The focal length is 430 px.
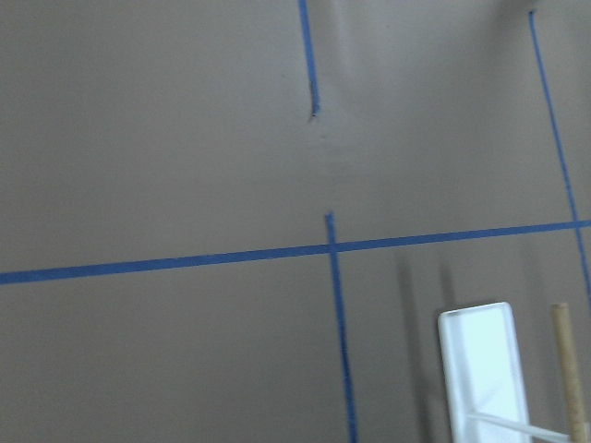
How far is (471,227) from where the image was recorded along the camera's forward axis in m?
0.587

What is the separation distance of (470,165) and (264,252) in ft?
1.104

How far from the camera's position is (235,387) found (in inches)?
16.39

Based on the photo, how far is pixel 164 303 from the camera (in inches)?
15.65

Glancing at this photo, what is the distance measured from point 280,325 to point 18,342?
0.231m

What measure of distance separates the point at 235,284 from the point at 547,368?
0.486 metres

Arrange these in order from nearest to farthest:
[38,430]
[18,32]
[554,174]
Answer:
[38,430], [18,32], [554,174]

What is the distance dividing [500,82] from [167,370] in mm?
612

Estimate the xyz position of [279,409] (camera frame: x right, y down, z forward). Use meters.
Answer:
(-0.017, 0.187, 0.432)

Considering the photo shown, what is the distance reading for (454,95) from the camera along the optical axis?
60.6 cm

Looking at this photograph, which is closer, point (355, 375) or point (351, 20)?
point (355, 375)

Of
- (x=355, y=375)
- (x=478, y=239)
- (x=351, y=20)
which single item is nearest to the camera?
(x=355, y=375)

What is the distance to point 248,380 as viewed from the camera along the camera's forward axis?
42.3cm

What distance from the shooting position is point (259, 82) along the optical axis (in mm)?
473

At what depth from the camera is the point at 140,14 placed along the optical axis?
0.425 m

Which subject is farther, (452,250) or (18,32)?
(452,250)

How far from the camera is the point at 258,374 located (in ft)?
1.403

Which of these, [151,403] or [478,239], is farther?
[478,239]

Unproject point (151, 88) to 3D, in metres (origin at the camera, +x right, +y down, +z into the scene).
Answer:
(-0.141, -0.133, 0.420)

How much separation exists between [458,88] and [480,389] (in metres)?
0.405

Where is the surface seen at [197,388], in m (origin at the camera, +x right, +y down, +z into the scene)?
(-0.092, 0.153, 0.400)

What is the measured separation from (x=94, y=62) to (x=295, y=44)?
221 mm

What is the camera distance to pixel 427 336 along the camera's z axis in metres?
0.525
